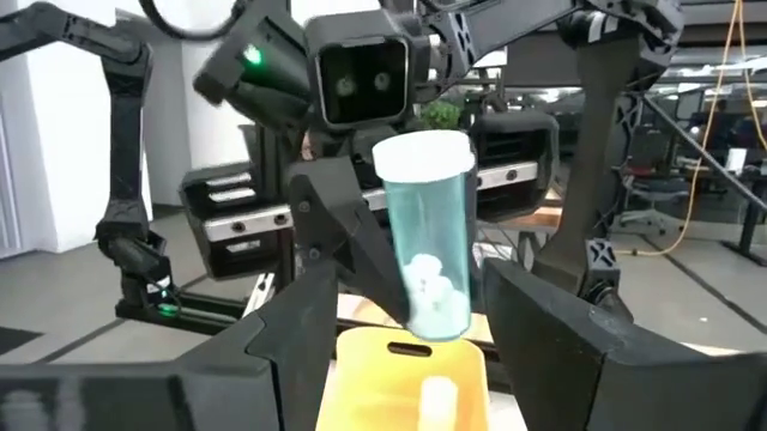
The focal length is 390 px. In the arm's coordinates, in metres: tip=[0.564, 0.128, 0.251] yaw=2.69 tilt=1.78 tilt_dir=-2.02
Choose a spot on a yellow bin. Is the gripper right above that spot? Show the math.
Yellow bin: at (387, 360)
Where the gripper would land: (418, 280)
Gap right in the picture ~ 0.006 m (as if seen from straight overhead; perspective puts the point's pixel left of the landing spot)
Gap up in the picture ~ 0.283 m (as if seen from straight overhead; perspective puts the point's pixel below the landing spot)
Picture right, in the arm's axes = (cos(yaw), sin(yaw)) = (cos(2.69), sin(2.69)) = (-0.900, 0.436)
Picture up, in the arm's axes = (-sin(yaw), cos(yaw)) = (-0.436, -0.900)
Move = gap right * picture right + gap up * picture up = 0.006 * (-0.900, 0.436) + 0.283 * (-0.436, -0.900) = (-0.129, -0.252) m
New position = tip + move = (0.564, 0.128) + (-0.129, -0.252) = (0.435, -0.124) m
Distance to move = sqrt((-0.129)**2 + (-0.252)**2) = 0.283 m
Lined up (within 0.02 m)? 0.283 >= 0.02, so no
